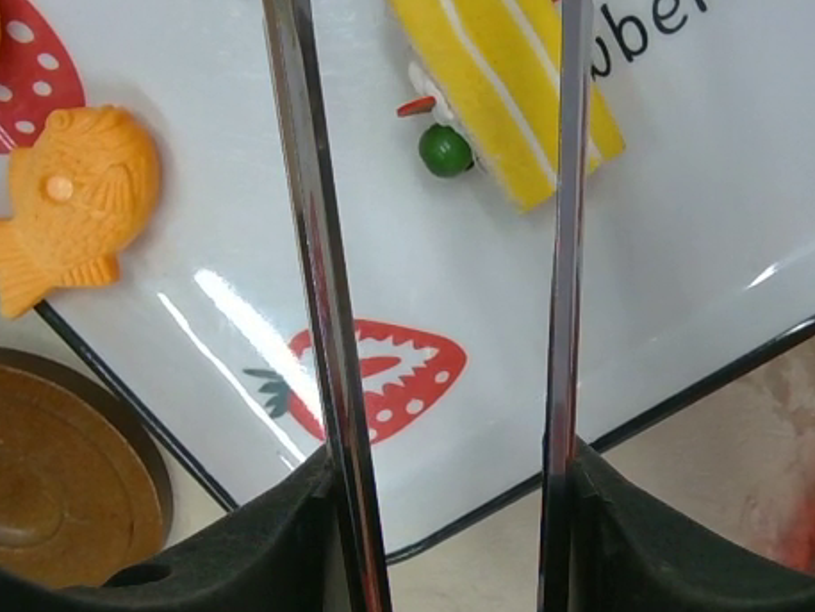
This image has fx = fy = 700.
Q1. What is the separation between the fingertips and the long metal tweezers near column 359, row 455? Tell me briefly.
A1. Estimated at 2.9 centimeters.

